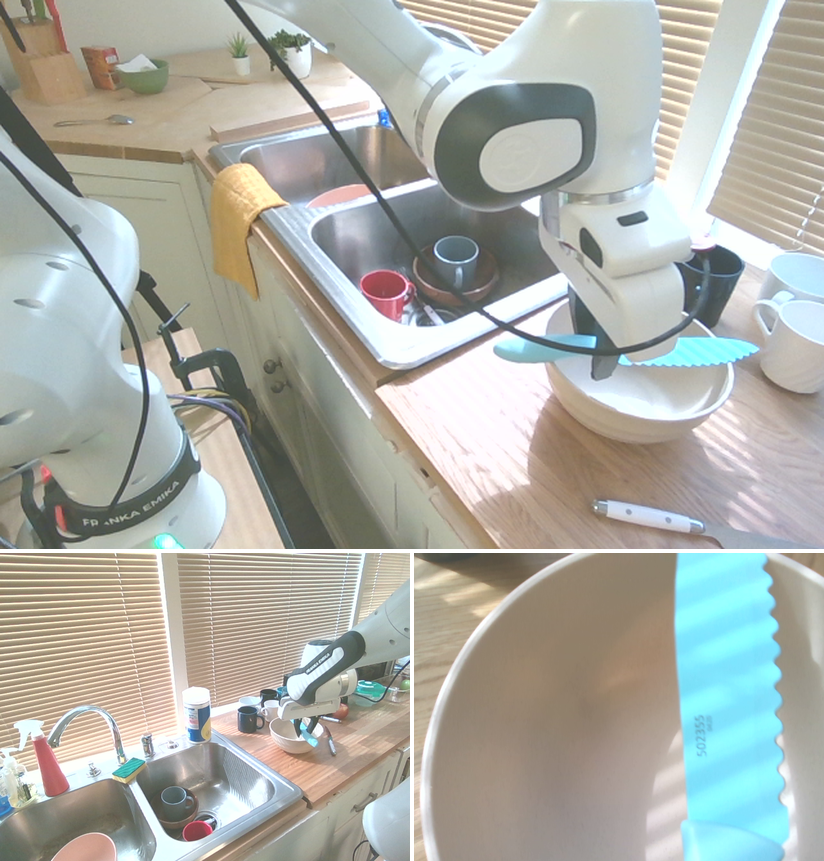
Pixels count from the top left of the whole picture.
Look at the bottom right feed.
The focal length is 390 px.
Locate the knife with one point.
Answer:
[731, 693]

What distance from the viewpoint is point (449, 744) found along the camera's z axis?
0.501ft

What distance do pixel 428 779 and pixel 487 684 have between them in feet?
0.145

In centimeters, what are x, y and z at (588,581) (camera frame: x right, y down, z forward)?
(-1.2, -4.9, 15.7)

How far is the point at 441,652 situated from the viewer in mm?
244

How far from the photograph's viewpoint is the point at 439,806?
146 millimetres

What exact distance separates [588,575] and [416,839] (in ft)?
0.588

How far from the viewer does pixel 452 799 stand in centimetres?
15.2

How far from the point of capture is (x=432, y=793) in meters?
0.143

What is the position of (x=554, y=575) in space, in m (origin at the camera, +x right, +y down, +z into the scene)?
(-0.024, -0.048, 0.145)

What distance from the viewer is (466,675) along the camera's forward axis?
0.503ft

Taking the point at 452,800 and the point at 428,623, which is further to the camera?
the point at 428,623

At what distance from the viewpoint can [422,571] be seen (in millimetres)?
254

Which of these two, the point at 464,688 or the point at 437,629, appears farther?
the point at 437,629

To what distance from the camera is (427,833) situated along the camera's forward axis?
0.139 m

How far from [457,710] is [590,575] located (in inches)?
2.95

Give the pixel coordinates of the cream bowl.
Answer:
[554,745]

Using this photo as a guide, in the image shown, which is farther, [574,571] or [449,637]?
[449,637]
